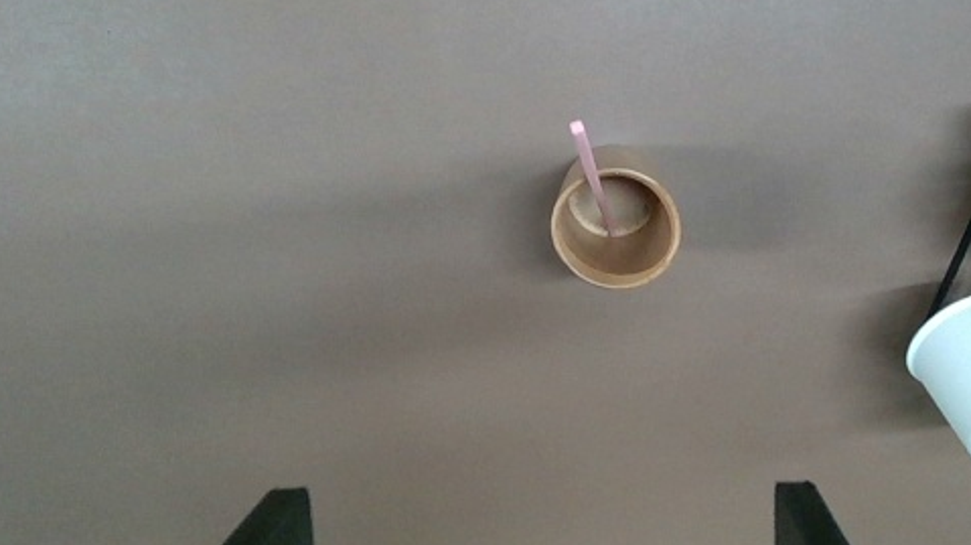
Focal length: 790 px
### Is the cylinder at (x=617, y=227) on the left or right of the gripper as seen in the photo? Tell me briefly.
Confirmed: right.

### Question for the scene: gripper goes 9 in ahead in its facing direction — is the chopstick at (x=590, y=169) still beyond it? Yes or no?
Yes

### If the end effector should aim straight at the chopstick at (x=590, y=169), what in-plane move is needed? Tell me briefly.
The move is 0.3 in to the right and 1.7 in up.

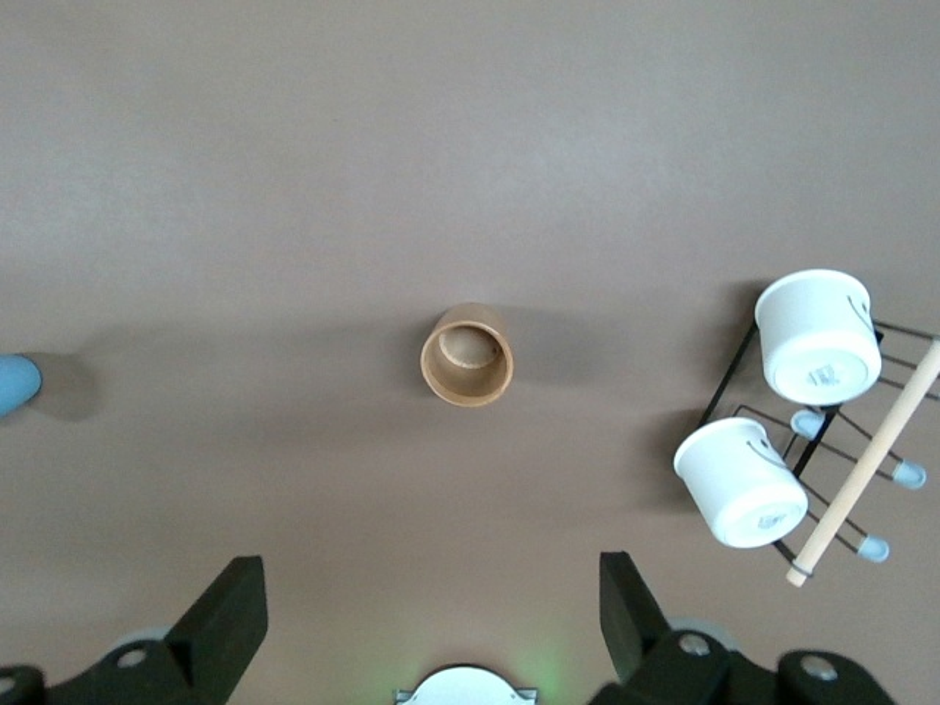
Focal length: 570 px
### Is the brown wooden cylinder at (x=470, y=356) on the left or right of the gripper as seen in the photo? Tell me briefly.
Confirmed: right.

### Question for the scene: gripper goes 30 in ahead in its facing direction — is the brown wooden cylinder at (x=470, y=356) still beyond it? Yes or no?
No

